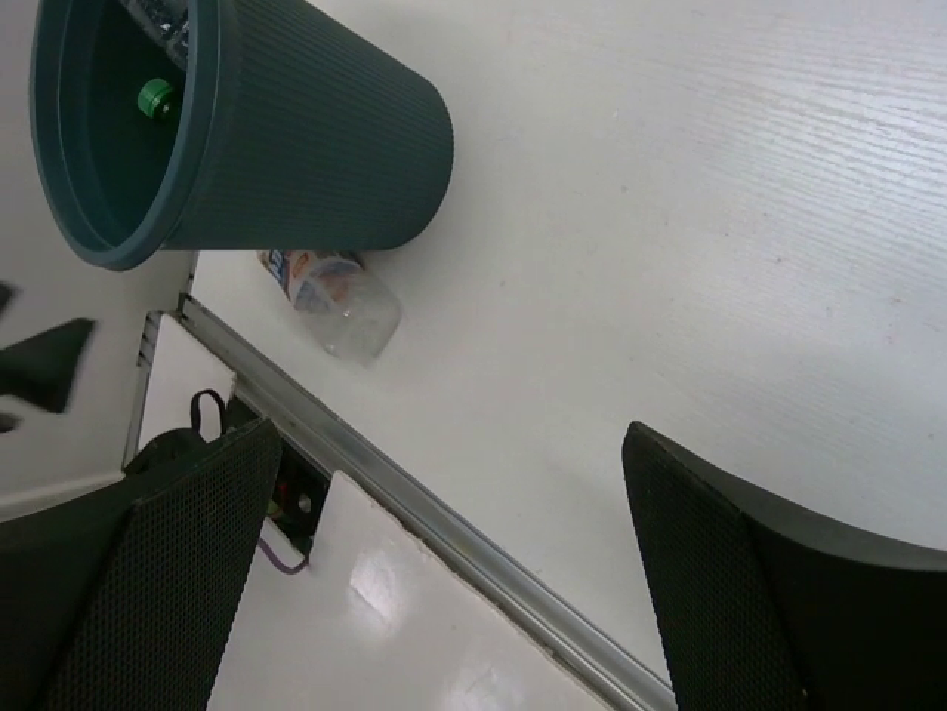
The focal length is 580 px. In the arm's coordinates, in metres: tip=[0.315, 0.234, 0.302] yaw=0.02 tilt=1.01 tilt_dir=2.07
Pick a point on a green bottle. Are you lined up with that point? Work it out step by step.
Green bottle: at (159, 102)
Where the gripper would land if lowered straight down: (724, 378)
Error right in the picture ≈ -0.362 m
Error up in the picture ≈ 0.200 m
Picture right, in the arm's axes = (cos(yaw), sin(yaw)) = (cos(0.02), sin(0.02)) = (1.000, 0.020)
Picture up, in the arm's axes = (-sin(yaw), cos(yaw)) = (-0.020, 1.000)
Move = error right · picture right + error up · picture up = -0.362 · (1.000, 0.020) + 0.200 · (-0.020, 1.000) = (-0.366, 0.193) m
Goal = tip + move = (0.315, 0.234) + (-0.366, 0.193) = (-0.051, 0.427) m
Distance to move = √((-0.366)² + 0.193²) = 0.414 m
Lined up (within 0.02 m)? 0.414 ≥ 0.02, so no
